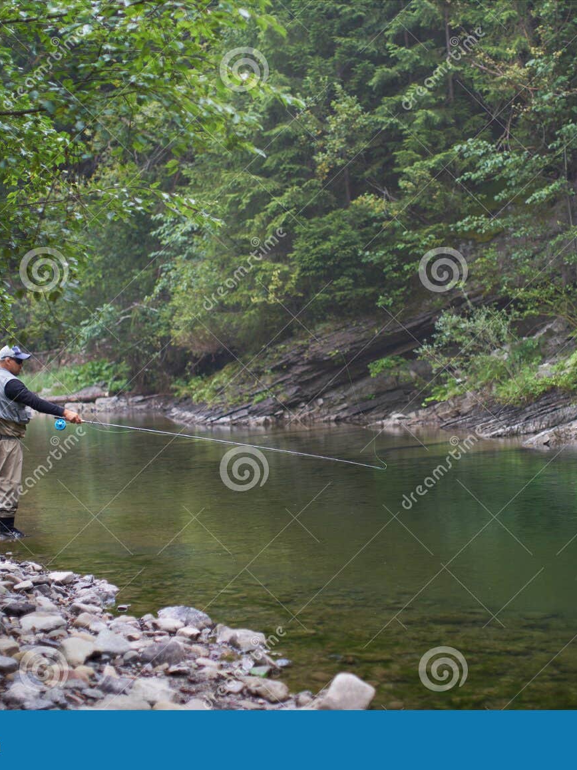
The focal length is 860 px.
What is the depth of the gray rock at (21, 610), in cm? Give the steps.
Edges: (2, 610), (36, 607)
Actual span ≈ 23.9 cm
Apparent span = √((36 - 2)² + (610 - 607)²) = 34 px
Depth = focal length · actual span / apparent span = 860 · 23.9 / 34 = 604.5 cm
